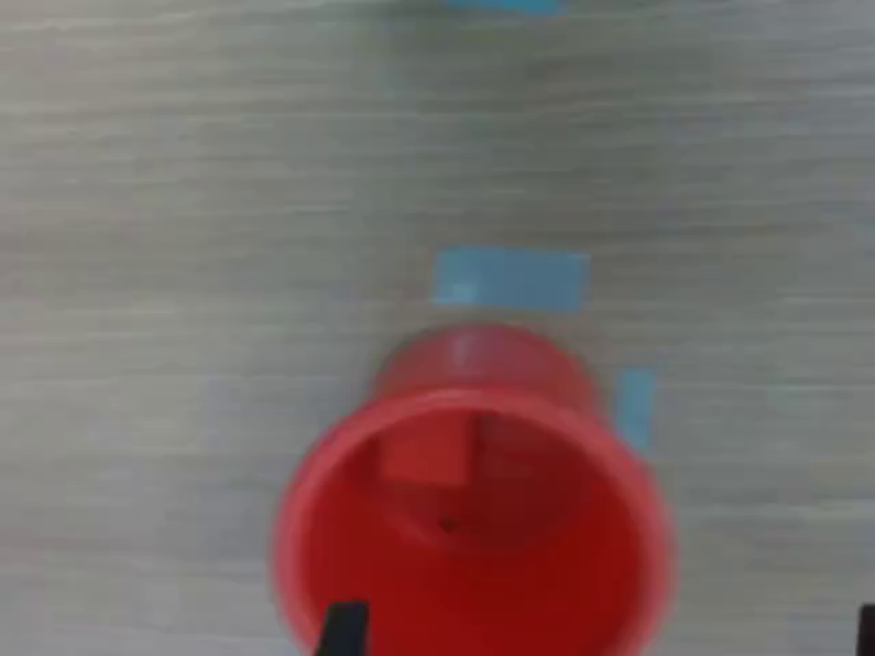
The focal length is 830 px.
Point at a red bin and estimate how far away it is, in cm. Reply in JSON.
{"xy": [475, 504], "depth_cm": 26.7}
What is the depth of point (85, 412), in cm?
27.7
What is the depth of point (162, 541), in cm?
29.1
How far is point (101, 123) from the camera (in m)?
0.245
